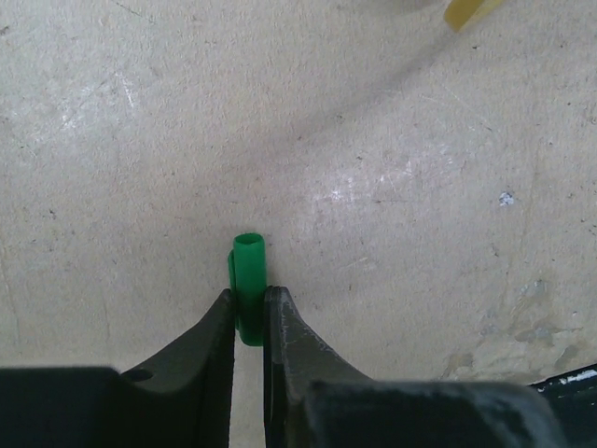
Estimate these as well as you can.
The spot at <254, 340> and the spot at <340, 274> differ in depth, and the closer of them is the spot at <254, 340>.
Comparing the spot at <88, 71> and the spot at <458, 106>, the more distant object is the spot at <458, 106>.
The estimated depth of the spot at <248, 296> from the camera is 0.14 metres.
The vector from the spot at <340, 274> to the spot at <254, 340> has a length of 0.05 metres.
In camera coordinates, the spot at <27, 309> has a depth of 0.14 metres.
